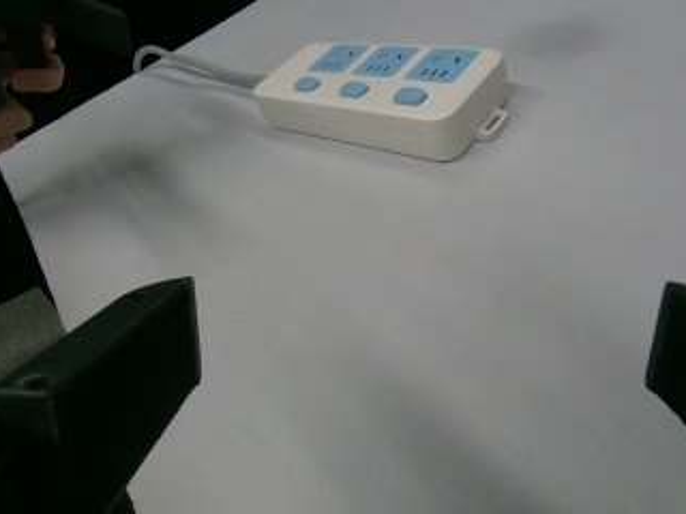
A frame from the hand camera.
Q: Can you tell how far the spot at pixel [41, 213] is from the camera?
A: 38.2 centimetres
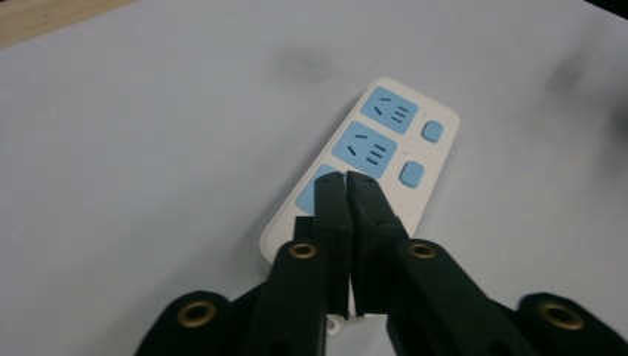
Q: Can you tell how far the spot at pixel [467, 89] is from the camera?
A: 29.4 centimetres
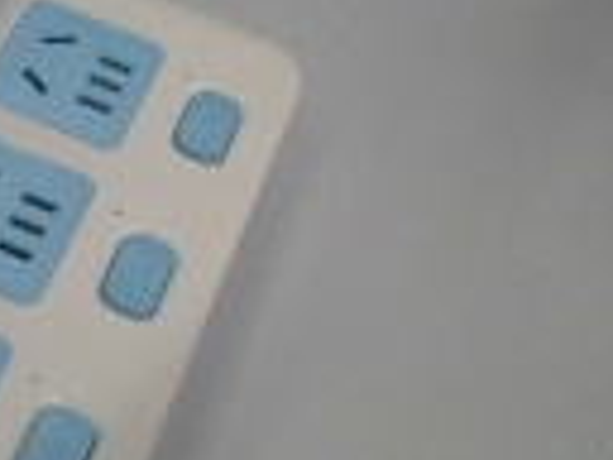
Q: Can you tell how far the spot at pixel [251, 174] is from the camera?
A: 23.2 centimetres
